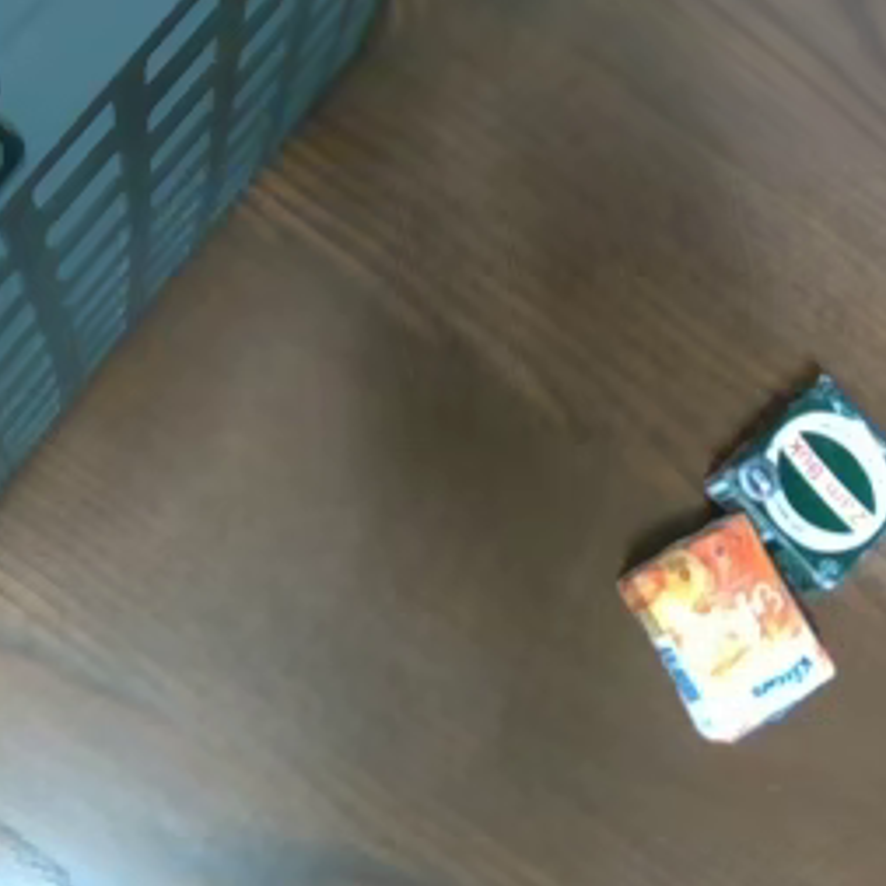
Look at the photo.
Tell me the distance from the viewpoint to the package seen at (712, 604). Measure in centimetres. Don't use digits. Forty-three centimetres
How about the package seen at (712, 604), does it exceed 2 centimetres across? (yes/no) Yes
